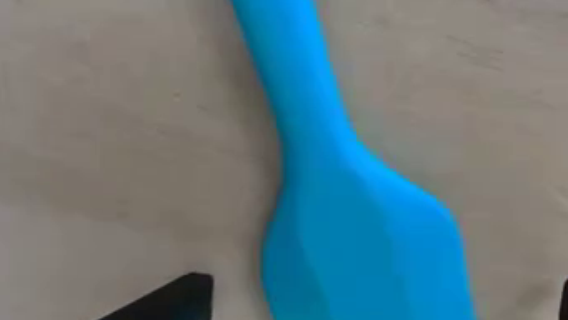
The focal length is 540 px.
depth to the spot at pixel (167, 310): 3.4 in.
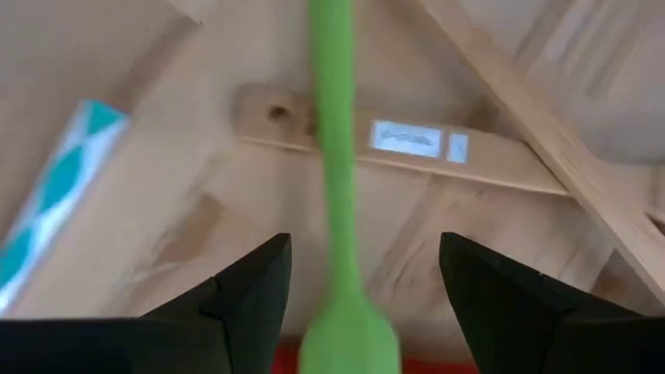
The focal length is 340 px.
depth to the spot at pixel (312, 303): 5.9 in.
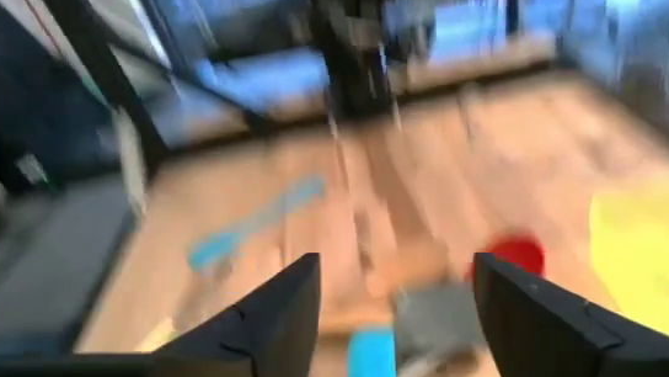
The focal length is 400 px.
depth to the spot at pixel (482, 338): 12.0 in.
